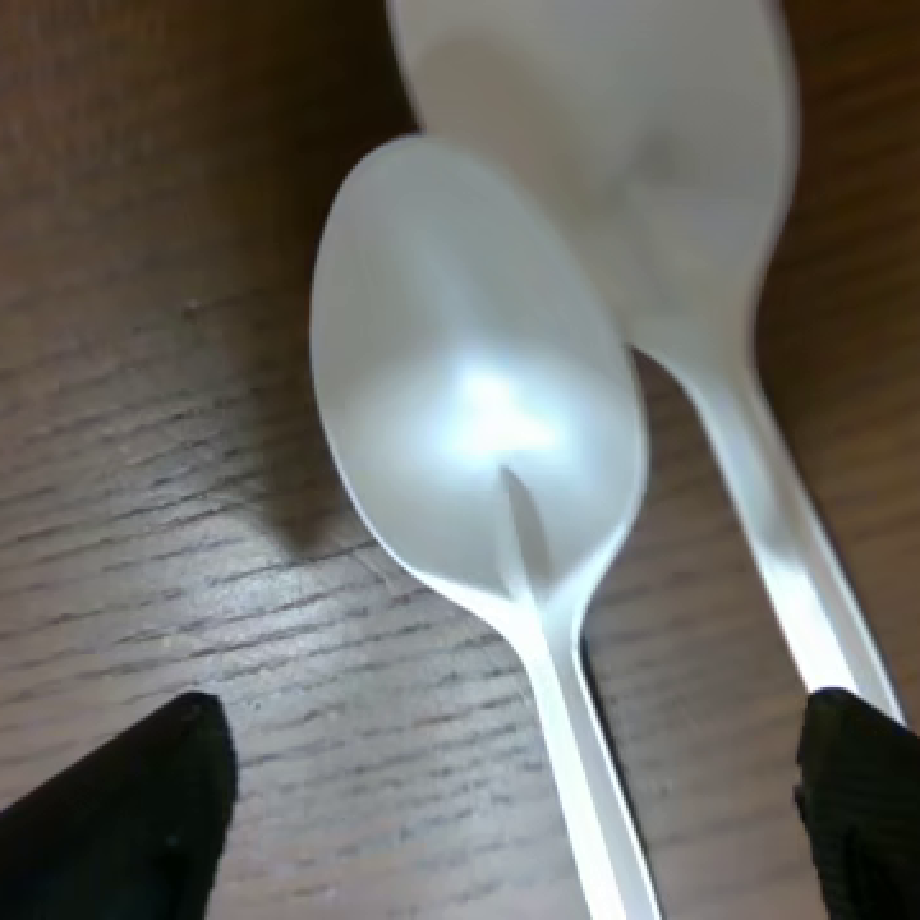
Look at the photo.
Q: If the image were rotated 180 degrees, which side would the handle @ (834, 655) be on, right or left?
A: Left
Q: During a left-to-right gripper sweep in the camera's view, is the handle reached before or after the gripper's present spot?
A: After
